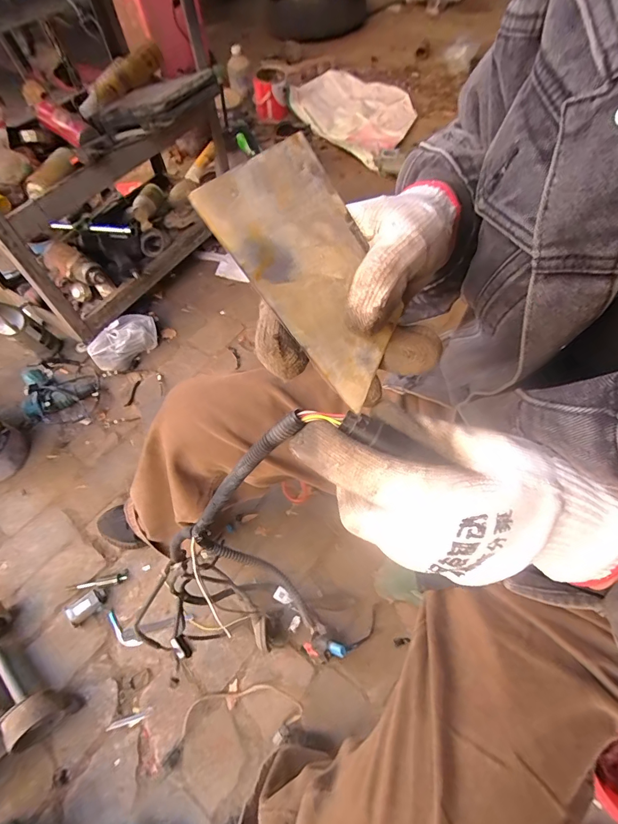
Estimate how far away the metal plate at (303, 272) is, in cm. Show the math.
Opposite edges: (233, 167), (372, 397)
Real size ≈ 13.4 cm
Apparent size = √((372 - 233)² + (397 - 167)²) = 269 px
Focal length ≈ 400 px
Depth = focal length × real size / apparent size = 400 × 13.4 / 269 = 19.9 cm
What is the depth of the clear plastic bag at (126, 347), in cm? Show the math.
Opposite edges: (95, 365), (154, 319)
Real size ≈ 20.5 cm
Apparent size = √((154 - 95)² + (365 - 319)²) = 75 px
Depth = focal length × real size / apparent size = 400 × 20.5 / 75 = 109.3 cm
